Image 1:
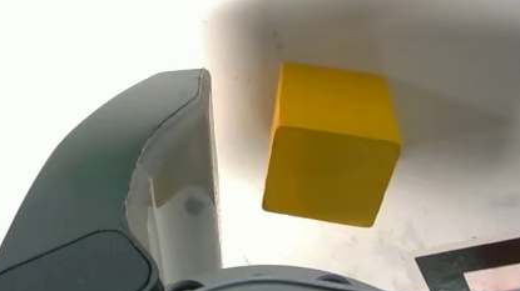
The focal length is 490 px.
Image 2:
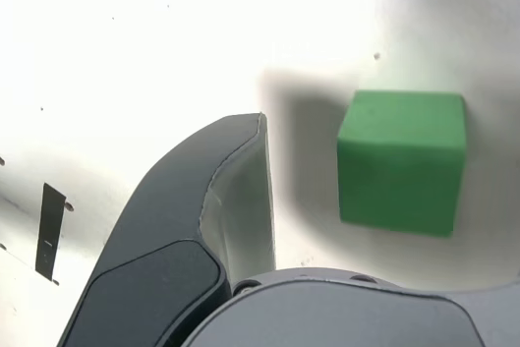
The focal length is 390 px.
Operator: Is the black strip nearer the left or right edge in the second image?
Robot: left
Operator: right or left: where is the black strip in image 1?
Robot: right
